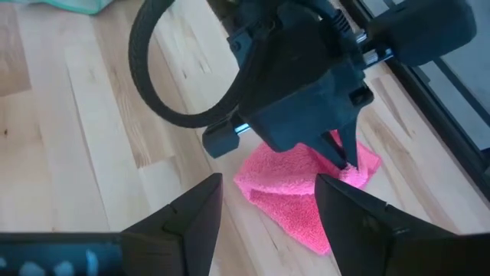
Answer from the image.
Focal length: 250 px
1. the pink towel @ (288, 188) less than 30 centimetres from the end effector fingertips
yes
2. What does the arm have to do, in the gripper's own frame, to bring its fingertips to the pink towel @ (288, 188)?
right by 3.0 centimetres; down by 7.5 centimetres; forward by 11.6 centimetres
